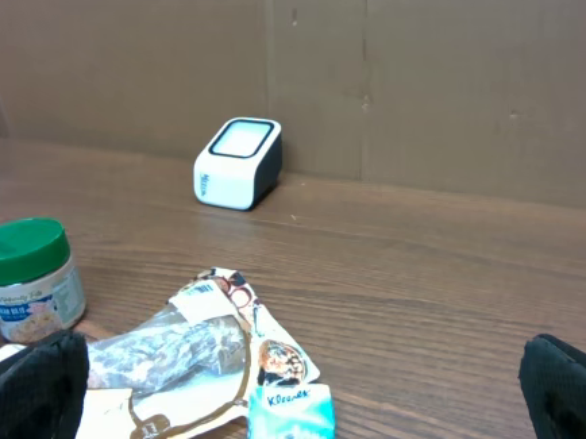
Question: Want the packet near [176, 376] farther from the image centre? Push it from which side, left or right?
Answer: right

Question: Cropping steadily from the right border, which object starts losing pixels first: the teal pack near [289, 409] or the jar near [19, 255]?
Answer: the teal pack

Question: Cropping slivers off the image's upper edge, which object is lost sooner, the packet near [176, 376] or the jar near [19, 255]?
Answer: the jar

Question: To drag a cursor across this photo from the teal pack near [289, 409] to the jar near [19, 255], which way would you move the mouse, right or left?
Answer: left

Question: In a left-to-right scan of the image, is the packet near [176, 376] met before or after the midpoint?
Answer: before

